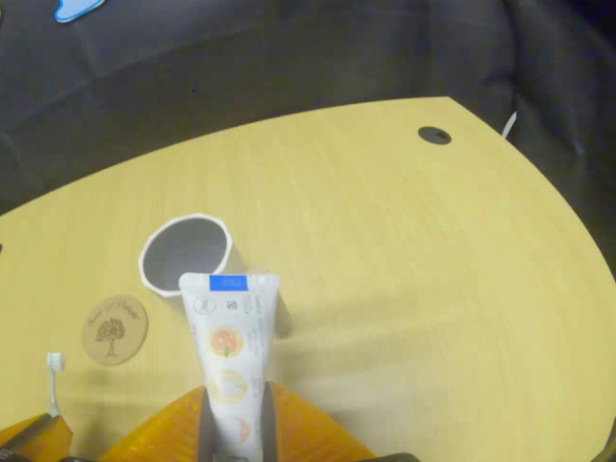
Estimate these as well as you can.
1. Next, the distance between the toothpaste seen at (229, 358) and the coaster seen at (115, 328). Report lengths in cm.
About 25.0cm
2. Next, the distance between pixel (246, 82) and the desktop seen at (435, 292). Report lengths in cm.
About 46.4cm
3. Next, the distance between the cup seen at (185, 254) and pixel (245, 440). Report lengths in cm.
About 20.5cm
4. Next, the distance between pixel (204, 261) and pixel (222, 103). Report lengths in cm.
About 36.5cm
5. Next, the distance between pixel (443, 100) and pixel (292, 287). Report lengths in cm.
About 55.7cm
6. At what distance from the camera does pixel (245, 440) appear? Report lengths in cm.
About 10.4cm
